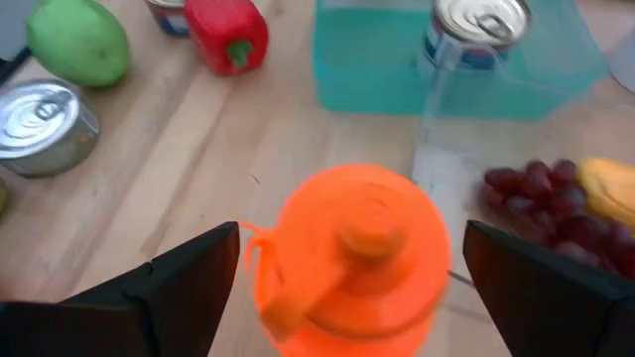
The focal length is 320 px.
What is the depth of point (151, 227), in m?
0.266
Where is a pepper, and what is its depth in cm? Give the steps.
Location: (228, 24)
Opposite edges: (192, 37), (268, 37)
Size in the image = 268 - 192 = 76 px
Actual size ≈ 7.4 cm
Depth = focal length · actual size / size in the image = 320 · 7.4 / 76 = 31.2 cm
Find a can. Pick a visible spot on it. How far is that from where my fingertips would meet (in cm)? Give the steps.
Where the fingertips would meet: pixel (349, 234), depth ≈ 10.9 cm
Can: pixel (50, 124), depth ≈ 27.1 cm
Forward = object depth - fingertip depth = 27.1 - 10.9 = 16.2 cm
Right of the fingertips ≈ -23.9 cm
Down from the fingertips ≈ -6.6 cm
Total distance = √(forward² + right² + down²) = √(16.2² + (-23.9)² + (-6.6)²) = 29.6 cm
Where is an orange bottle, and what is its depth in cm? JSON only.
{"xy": [353, 263], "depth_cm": 8.3}
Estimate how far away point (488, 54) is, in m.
0.277
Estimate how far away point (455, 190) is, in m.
0.291
